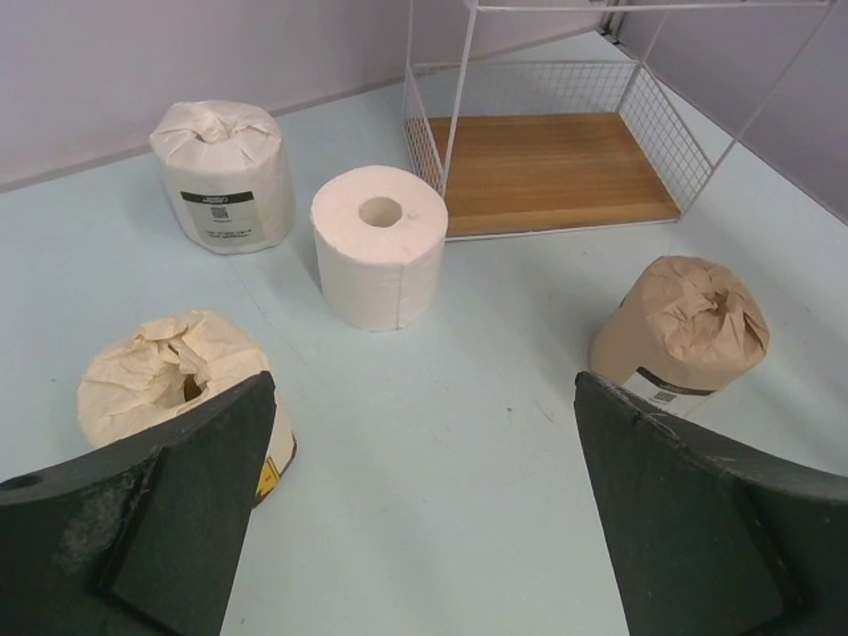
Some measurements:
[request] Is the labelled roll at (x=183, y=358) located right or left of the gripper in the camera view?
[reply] Left
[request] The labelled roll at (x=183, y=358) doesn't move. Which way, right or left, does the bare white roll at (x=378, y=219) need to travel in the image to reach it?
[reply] Left
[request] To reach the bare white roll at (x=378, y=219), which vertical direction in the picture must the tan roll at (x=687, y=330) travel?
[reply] Up
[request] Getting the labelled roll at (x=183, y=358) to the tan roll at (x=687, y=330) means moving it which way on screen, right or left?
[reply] Right
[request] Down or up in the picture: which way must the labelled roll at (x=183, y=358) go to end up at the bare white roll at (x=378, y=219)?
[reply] Up
